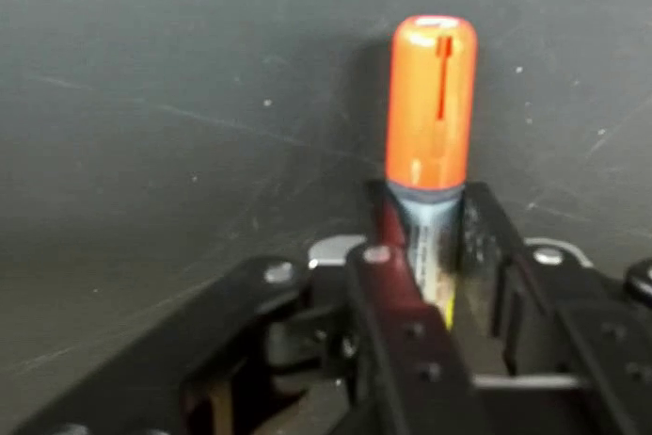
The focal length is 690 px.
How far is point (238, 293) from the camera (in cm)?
11.4
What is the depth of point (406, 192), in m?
0.16
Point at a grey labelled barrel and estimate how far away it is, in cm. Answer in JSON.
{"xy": [431, 233], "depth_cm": 16.2}
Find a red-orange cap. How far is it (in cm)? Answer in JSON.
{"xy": [431, 102], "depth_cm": 15.1}
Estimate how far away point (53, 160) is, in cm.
18.2
